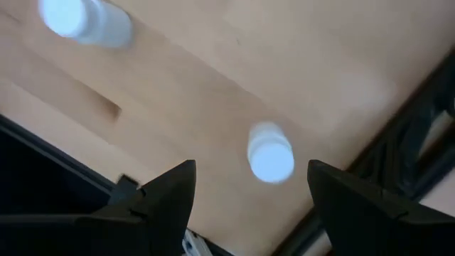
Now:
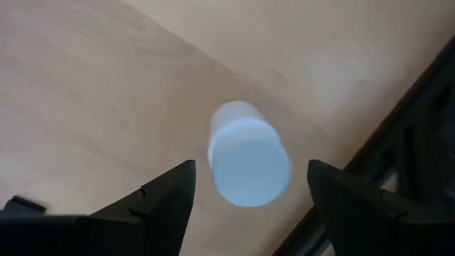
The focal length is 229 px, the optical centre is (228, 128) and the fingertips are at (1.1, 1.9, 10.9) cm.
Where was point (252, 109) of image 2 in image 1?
[275, 127]
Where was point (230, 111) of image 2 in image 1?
[262, 127]
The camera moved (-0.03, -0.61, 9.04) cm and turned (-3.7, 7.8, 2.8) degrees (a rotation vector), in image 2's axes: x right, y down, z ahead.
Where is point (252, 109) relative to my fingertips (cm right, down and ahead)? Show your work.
In image 1: (275, 127)
Lens distortion: small
Without the rotation = (275, 127) rotated by (3.7, -7.8, -2.8) degrees = (243, 111)
Shift in x = 243 - 252 = -9 px, too small to triangulate
Depth ≈ 15.8 cm
Right of the camera = (x - centre x) * depth / focal length = (252 - 228) * 15.8 / 229 = 1.7 cm
Down from the camera = (y - centre y) * depth / focal length = (109 - 128) * 15.8 / 229 = -1.3 cm
From the fingertips = (right, down, depth) - fingertips = (1.7, -1.3, 15.8) - (1.1, 1.9, 10.9) = (0.6, -3.2, 4.9) cm
Would closing now pinch that exact spot? no
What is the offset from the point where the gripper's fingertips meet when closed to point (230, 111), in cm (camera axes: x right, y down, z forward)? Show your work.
In image 1: (262, 127)
Lens distortion: small
Without the rotation = (262, 127) rotated by (3.7, -7.8, -2.8) degrees = (230, 111)
Shift in x = 230 - 230 = 0 px, too small to triangulate
Depth ≈ 14.7 cm
Right of the camera = (x - centre x) * depth / focal length = (230 - 228) * 14.7 / 229 = 0.1 cm
Down from the camera = (y - centre y) * depth / focal length = (111 - 128) * 14.7 / 229 = -1.1 cm
From the fingertips = (right, down, depth) - fingertips = (0.1, -1.1, 14.7) - (1.1, 1.9, 10.9) = (-1.0, -3.0, 3.8) cm
Would closing now pinch that exact spot? no
